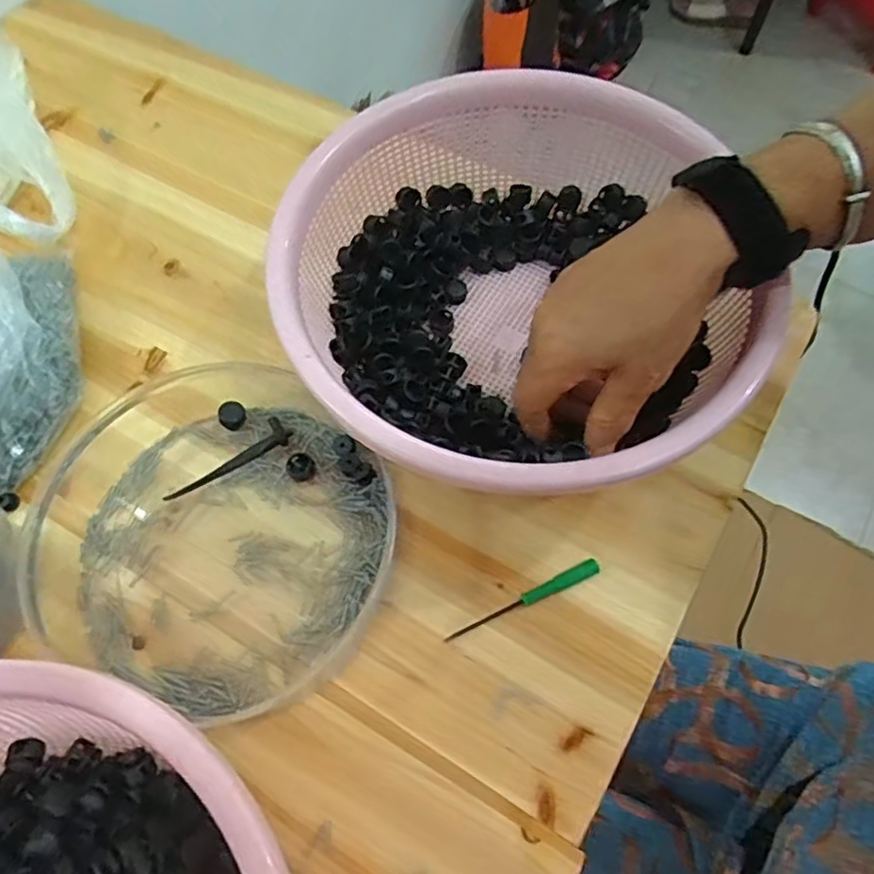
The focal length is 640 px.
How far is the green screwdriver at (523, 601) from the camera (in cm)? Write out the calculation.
Edges: (446, 642), (598, 563)
Actual size across the view: about 10.0 cm
Apparent size = sqrt((598 - 446)^2 + (642 - 563)^2) = 171 px
Depth = focal length * actual size / apparent size = 640 * 10.0 / 171 = 37.4 cm
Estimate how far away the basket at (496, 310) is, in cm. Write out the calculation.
Edges: (266, 285), (793, 285)
Actual size across the view: about 32.4 cm
Apparent size = 793 - 266 = 527 px
Depth = focal length * actual size / apparent size = 640 * 32.4 / 527 = 39.3 cm
